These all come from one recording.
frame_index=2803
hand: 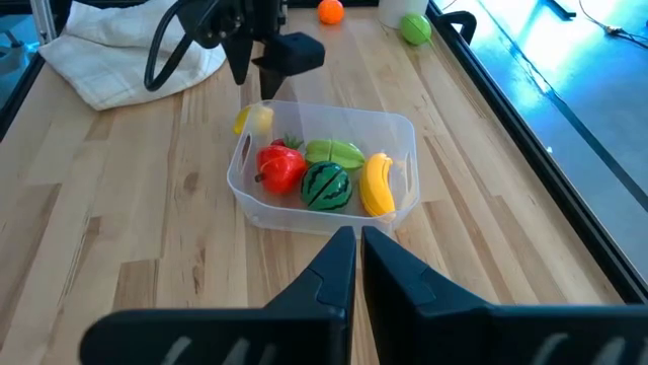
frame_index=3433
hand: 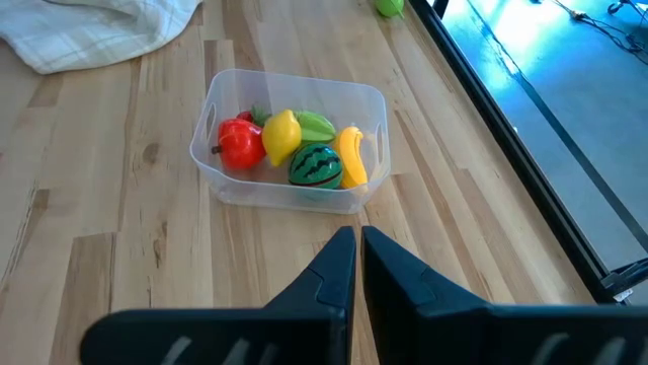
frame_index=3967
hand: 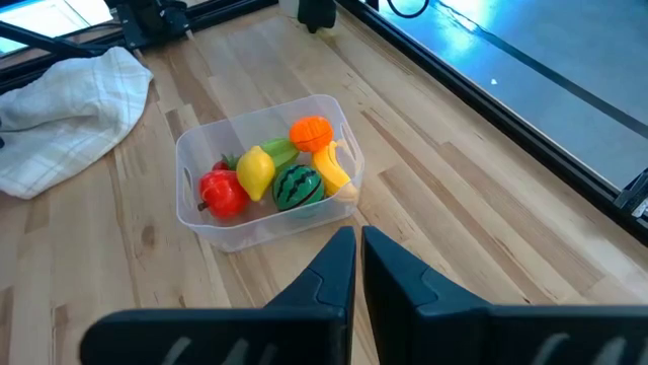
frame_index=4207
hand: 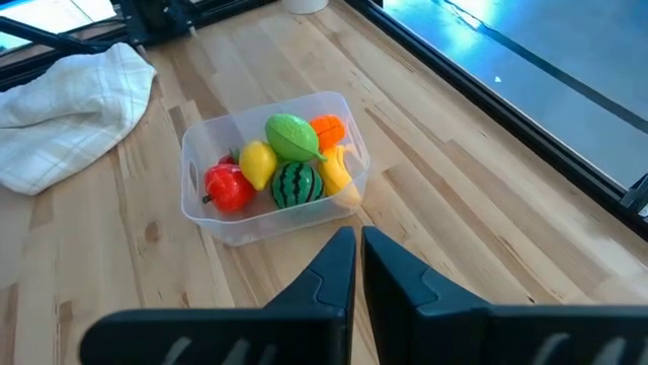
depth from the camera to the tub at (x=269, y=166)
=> around 37.8 cm
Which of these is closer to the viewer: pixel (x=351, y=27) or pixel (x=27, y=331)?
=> pixel (x=27, y=331)
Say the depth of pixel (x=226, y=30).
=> around 69.9 cm
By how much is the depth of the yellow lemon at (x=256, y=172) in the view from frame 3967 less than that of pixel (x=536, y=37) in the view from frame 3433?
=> 245.0 cm
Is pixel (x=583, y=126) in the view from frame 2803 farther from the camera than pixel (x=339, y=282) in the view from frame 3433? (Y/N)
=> Y
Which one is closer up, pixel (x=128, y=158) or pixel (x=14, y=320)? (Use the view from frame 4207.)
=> pixel (x=14, y=320)
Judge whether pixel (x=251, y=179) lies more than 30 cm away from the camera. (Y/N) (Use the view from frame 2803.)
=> Y
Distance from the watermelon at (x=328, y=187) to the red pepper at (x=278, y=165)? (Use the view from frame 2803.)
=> around 6.3 cm
